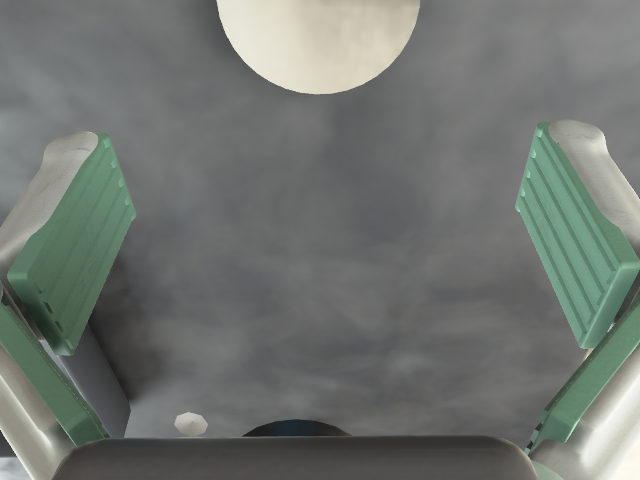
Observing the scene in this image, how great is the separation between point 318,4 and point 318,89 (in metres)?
0.03

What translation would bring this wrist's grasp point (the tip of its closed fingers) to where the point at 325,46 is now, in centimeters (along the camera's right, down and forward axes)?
(0.1, -3.9, 3.0)

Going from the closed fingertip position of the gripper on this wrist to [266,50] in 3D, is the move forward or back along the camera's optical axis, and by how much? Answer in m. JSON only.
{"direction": "forward", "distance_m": 0.031}

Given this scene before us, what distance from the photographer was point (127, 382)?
320 mm

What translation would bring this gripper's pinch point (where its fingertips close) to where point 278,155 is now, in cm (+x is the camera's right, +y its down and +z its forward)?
(-1.6, -1.4, 7.5)

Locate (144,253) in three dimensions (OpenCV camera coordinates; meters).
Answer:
(-0.077, 0.006, 0.247)

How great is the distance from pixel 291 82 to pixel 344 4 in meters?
0.03

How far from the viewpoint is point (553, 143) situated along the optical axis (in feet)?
0.39

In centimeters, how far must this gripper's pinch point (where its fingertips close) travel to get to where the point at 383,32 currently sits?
5.3

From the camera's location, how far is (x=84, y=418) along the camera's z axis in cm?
7.7

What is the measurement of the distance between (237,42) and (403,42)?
0.05 m

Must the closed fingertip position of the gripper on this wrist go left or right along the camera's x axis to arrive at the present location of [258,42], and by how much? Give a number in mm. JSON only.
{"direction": "left", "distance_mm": 18}

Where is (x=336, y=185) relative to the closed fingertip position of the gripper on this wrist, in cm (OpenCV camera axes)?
(0.6, -0.4, 8.5)

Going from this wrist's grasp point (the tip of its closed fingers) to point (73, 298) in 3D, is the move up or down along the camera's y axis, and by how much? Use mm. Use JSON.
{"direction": "down", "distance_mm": 29}

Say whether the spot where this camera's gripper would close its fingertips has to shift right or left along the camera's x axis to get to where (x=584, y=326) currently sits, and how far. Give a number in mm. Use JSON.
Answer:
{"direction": "right", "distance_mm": 50}

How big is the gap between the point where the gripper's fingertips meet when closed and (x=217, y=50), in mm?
72

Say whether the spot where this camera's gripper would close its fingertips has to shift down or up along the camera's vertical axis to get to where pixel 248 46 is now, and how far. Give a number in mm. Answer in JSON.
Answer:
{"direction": "up", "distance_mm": 39}

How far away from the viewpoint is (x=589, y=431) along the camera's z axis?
0.07 metres

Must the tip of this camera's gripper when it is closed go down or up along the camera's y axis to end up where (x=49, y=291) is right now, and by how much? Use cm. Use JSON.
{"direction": "down", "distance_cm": 2.7}

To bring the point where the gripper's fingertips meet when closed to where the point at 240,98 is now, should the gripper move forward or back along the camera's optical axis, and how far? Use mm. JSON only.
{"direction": "forward", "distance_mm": 59}
